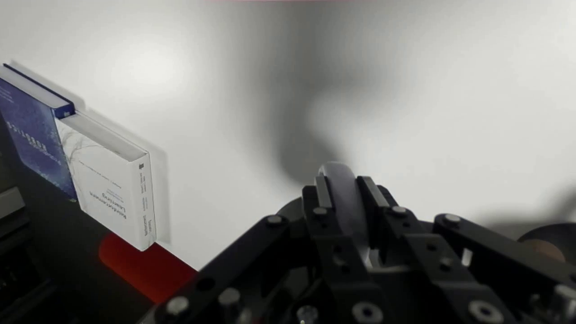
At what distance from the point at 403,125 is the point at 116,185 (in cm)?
48.5

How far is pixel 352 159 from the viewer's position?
1.087 feet

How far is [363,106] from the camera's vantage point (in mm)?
299

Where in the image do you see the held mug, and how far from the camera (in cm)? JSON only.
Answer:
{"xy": [349, 204], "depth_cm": 15.1}

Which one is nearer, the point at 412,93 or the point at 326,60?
the point at 412,93

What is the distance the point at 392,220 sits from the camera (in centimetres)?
12.0

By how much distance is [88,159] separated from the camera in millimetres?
549

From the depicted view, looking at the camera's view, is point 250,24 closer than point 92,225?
Yes

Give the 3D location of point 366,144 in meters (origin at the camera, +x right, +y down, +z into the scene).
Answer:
(0.085, -0.017, 0.316)

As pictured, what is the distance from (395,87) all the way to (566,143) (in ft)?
0.437

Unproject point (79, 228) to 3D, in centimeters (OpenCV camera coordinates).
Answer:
(-187.8, 62.0, 283.8)

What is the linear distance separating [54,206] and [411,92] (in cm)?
350.0

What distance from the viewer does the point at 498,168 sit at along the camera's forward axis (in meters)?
0.267

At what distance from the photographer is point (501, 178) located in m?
0.269

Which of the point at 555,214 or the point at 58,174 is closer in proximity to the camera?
the point at 555,214

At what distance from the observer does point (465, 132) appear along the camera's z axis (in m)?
0.266

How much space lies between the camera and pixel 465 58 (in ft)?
0.791

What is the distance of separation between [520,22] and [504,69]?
32mm
